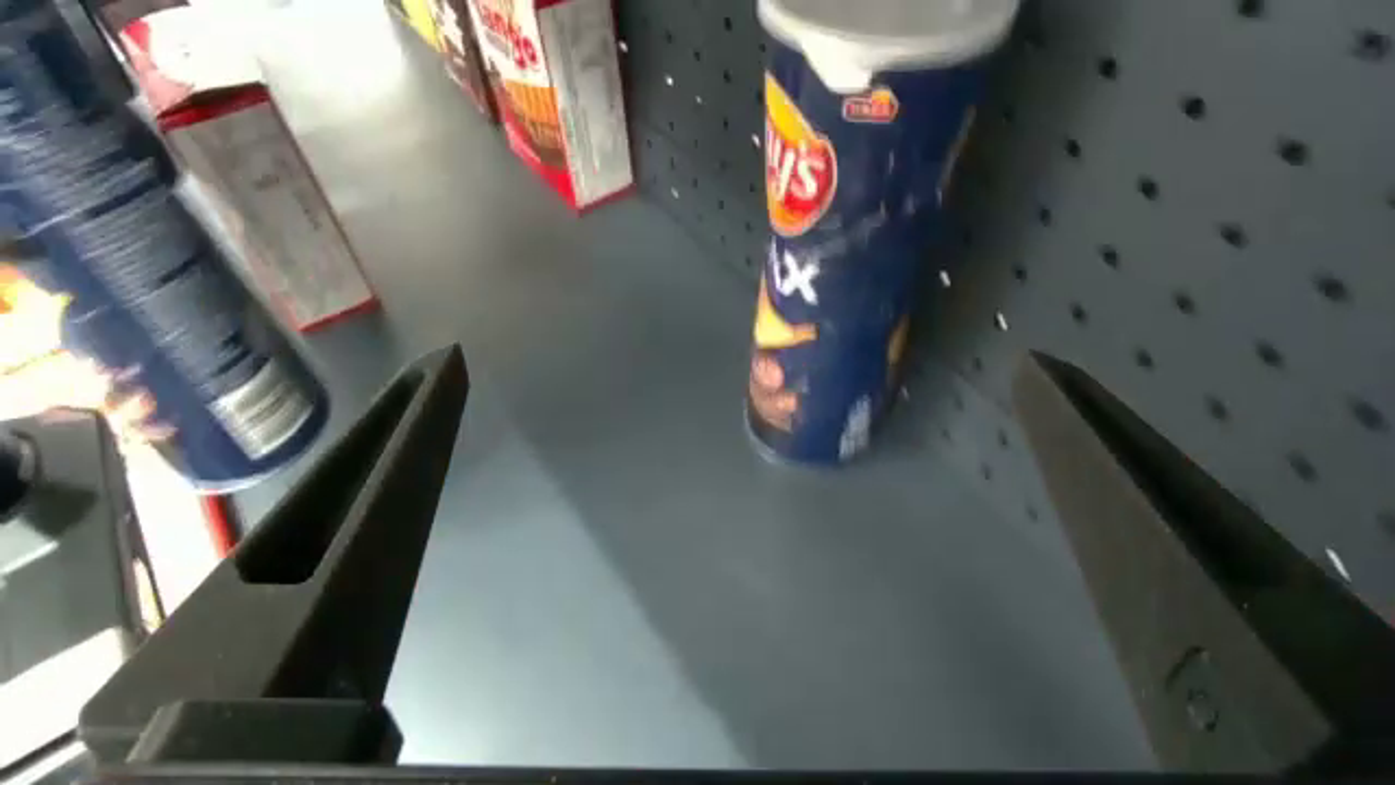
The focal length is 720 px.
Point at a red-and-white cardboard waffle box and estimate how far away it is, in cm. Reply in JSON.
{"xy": [221, 121], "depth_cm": 31.3}
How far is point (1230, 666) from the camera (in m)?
0.072
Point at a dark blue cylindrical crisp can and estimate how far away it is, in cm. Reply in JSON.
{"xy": [190, 349], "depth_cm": 23.6}
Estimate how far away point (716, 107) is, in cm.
36.9
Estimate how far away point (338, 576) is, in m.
0.078
